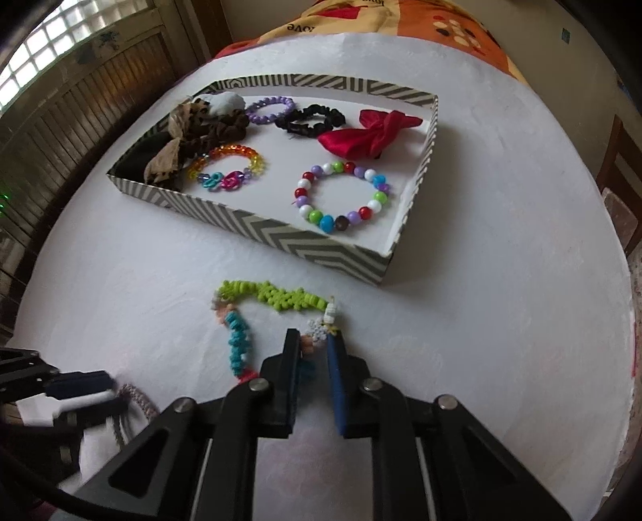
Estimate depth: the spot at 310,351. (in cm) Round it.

approximately 13 cm

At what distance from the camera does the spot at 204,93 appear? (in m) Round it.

approximately 0.28 m

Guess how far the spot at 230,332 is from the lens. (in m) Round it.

approximately 0.14 m

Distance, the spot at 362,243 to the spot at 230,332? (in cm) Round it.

approximately 10 cm

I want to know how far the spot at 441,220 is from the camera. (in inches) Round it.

approximately 6 in

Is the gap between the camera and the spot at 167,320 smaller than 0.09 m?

no

